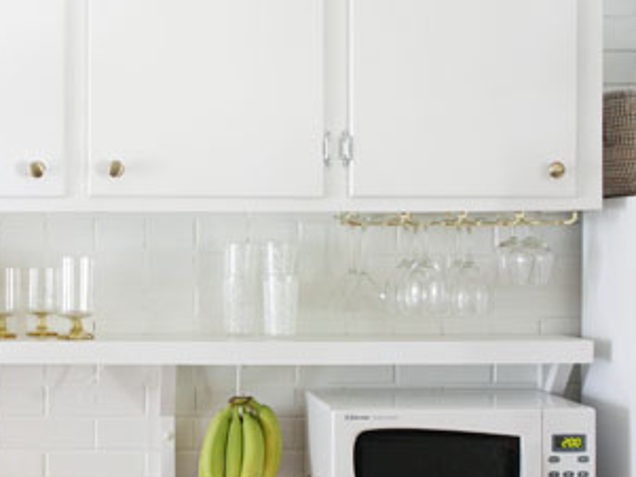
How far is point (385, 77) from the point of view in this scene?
2538mm

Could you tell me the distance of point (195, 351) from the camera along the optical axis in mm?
2531

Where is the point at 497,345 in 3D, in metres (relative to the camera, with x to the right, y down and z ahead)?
(0.36, 0.22, 2.64)

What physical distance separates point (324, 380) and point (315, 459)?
0.89 feet

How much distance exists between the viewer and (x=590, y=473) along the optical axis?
257cm

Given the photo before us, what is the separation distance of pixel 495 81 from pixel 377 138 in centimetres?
26

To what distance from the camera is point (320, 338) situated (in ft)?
8.98

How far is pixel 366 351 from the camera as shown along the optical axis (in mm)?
2604

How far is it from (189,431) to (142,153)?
2.31ft

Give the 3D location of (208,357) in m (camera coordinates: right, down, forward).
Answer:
(-0.22, 0.24, 2.53)

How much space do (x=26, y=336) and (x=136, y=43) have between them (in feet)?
2.18

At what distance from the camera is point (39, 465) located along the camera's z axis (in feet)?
9.12

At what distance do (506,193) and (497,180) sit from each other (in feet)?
0.10

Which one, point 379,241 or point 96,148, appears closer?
point 96,148

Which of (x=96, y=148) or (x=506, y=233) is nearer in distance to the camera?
(x=96, y=148)

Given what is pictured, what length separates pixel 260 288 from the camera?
2.75m

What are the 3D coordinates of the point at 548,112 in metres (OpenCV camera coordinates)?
(0.45, -0.25, 2.58)

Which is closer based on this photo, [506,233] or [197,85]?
[197,85]

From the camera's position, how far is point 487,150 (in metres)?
2.56

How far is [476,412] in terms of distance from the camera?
8.36ft

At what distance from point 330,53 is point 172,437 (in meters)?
0.90
